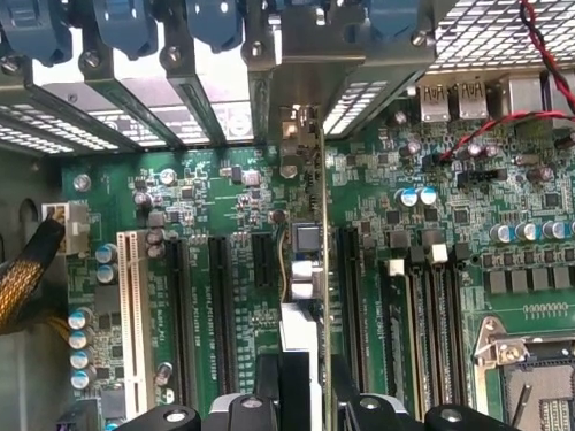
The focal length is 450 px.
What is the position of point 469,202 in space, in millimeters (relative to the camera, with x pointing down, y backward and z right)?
(-6, -224, 89)

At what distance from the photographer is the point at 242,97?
0.14 m

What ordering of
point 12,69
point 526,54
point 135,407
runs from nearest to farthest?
point 12,69, point 526,54, point 135,407

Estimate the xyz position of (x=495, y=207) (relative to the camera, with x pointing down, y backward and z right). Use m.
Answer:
(-0.004, -0.225, 0.101)

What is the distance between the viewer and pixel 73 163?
21.3 cm

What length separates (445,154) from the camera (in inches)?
8.04

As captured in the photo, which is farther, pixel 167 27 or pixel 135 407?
pixel 135 407

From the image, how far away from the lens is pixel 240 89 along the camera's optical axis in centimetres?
13.0

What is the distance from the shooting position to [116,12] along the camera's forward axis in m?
0.10

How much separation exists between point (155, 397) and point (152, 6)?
176 millimetres

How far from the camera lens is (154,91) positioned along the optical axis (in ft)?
0.41

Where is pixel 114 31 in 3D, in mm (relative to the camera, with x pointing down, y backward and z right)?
(-41, -97, -38)

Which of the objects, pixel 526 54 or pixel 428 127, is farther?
pixel 428 127

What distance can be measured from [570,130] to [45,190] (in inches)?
9.73

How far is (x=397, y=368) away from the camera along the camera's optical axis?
8.58 inches

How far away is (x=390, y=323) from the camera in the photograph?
21.9cm

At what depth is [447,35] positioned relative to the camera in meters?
0.15

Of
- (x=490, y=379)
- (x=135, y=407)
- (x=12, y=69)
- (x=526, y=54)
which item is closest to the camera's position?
(x=12, y=69)

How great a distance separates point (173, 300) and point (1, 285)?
0.08m

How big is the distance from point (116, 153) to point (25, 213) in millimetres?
48

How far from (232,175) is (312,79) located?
0.10m

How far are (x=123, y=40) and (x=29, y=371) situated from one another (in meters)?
0.16

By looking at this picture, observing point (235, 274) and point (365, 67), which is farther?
point (235, 274)
